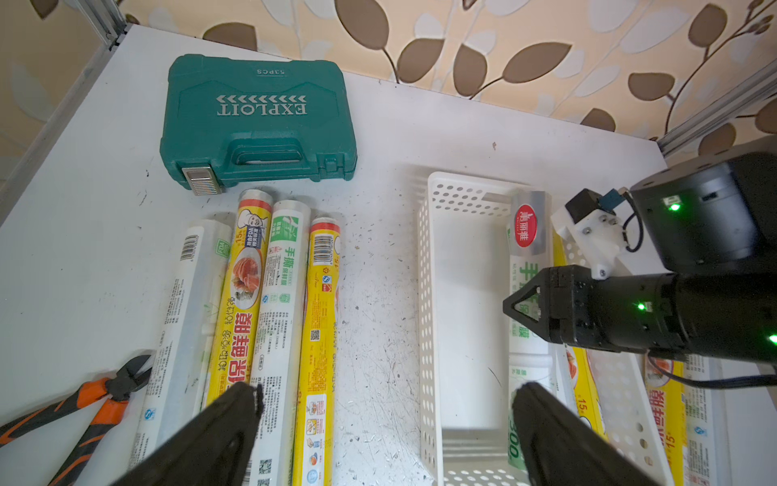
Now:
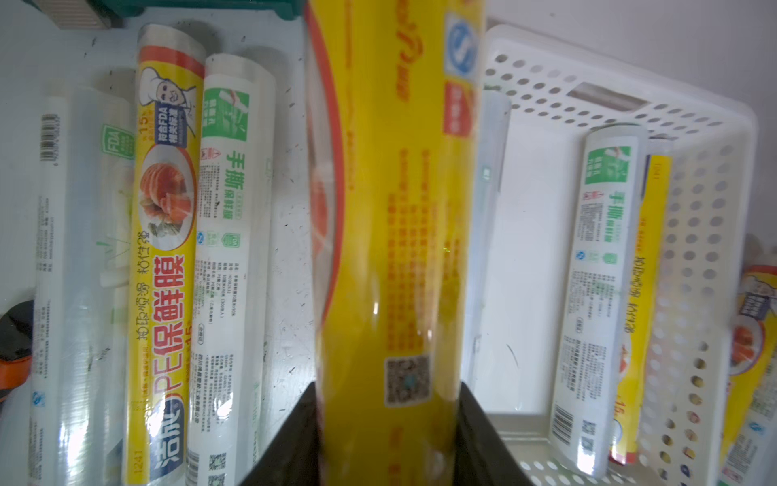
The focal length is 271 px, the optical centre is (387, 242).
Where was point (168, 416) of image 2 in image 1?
hidden
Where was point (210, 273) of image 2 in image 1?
[271, 319]
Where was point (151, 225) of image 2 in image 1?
[236, 293]
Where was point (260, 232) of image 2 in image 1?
[300, 294]
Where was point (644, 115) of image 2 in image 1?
hidden
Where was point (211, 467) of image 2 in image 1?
[260, 471]
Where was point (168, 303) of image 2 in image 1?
[240, 344]
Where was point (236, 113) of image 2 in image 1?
[291, 227]
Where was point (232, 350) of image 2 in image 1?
[281, 373]
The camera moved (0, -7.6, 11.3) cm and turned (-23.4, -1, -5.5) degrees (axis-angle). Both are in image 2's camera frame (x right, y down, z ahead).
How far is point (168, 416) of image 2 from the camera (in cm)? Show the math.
Match in image 1: hidden, so can't triangulate
Estimated depth ≈ 19.2 cm
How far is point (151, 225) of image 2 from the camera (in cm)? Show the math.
Match in image 1: (236, 293)
Lens distortion: small
With the camera's turn undone = (236, 293) rotated by (23.4, 1, 5.5) degrees = (241, 166)
Shift in x = 241 - 151 = 90 px
Pixels from centre = 241 - 387 = -146 px
Depth = (focal length * move right - pixels from centre * move ahead) / shift = (271 * 0 - (-146) * 11.3) / 90 = (0 - (-1649.8)) / 90 = 1649.8 / 90 = 18.3 cm
